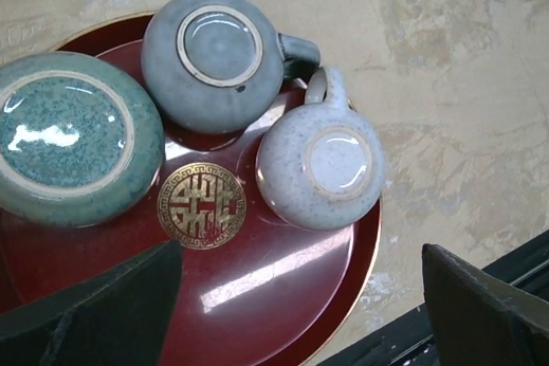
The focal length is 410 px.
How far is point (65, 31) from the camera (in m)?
0.309
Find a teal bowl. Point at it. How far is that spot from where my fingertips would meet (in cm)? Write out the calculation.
Where the fingertips would meet: at (300, 251), depth ≈ 14.8 cm
Teal bowl: at (70, 136), depth ≈ 22.8 cm
Forward = object depth - fingertip depth = 22.8 - 14.8 = 8.0 cm
Right of the fingertips ≈ -13.3 cm
Down from the fingertips ≈ -5.0 cm
Distance = √(forward² + right² + down²) = √(8.0² + (-13.3)² + (-5.0)²) = 16.3 cm
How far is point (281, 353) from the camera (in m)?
0.345
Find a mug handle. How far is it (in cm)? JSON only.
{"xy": [300, 53], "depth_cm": 29.8}
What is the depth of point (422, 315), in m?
0.409
